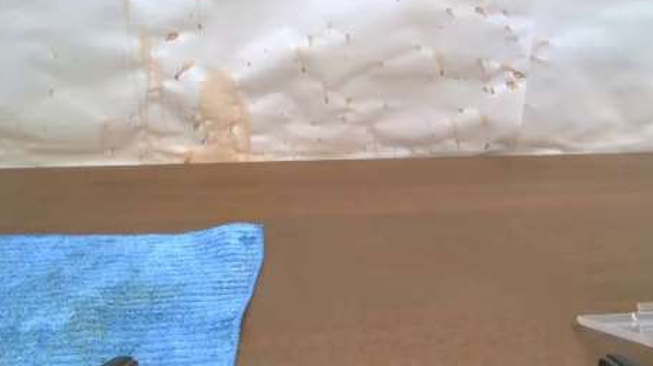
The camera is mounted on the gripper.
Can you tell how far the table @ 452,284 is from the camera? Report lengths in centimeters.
about 38.2 centimeters
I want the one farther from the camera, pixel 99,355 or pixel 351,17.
pixel 351,17
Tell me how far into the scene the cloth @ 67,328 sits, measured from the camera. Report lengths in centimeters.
about 34.7 centimeters
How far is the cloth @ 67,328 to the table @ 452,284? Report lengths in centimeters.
about 30.2 centimeters
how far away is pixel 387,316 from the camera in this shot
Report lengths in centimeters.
about 34.9 centimeters
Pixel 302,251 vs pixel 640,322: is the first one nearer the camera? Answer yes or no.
no
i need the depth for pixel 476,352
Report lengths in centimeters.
about 31.2 centimeters
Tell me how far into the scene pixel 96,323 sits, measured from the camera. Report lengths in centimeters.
about 34.9 centimeters
